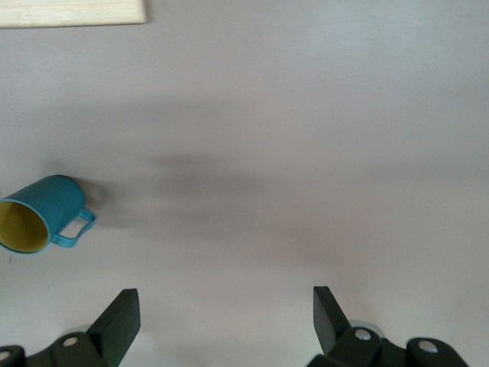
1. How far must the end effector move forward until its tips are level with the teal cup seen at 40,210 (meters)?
Around 0.205 m to go.
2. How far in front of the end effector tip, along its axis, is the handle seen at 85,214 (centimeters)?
The handle seen at 85,214: 29.0 cm.
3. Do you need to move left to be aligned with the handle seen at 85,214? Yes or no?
Yes.
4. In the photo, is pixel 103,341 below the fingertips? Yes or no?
Yes.
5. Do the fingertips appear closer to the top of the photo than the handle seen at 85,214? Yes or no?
No.
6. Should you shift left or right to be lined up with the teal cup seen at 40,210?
Left.
